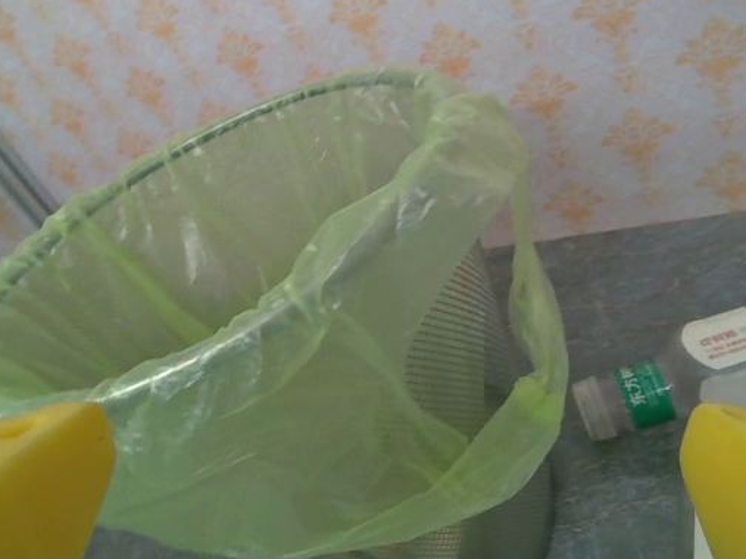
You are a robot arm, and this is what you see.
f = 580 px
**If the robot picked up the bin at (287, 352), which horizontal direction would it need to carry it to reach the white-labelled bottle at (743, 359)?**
right

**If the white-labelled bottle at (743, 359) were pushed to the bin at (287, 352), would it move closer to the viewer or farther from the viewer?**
closer

